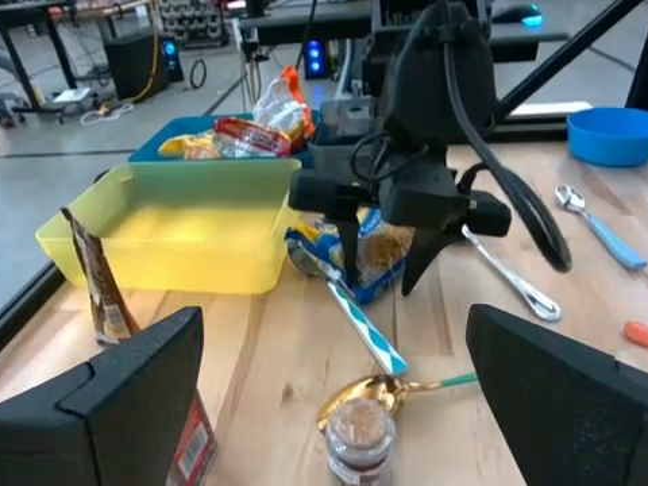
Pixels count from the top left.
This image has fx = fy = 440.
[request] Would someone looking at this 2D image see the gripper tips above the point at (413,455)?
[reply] yes
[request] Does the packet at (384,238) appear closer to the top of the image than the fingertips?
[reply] yes
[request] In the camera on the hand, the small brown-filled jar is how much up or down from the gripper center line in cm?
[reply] down: 12.0cm
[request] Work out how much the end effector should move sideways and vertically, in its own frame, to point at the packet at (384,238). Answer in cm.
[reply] right: 7.6cm / down: 8.6cm
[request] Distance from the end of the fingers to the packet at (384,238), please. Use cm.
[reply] approximately 34.0cm
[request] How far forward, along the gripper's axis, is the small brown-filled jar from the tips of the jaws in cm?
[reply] approximately 9.4cm
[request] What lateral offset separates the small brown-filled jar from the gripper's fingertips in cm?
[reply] right: 2.5cm
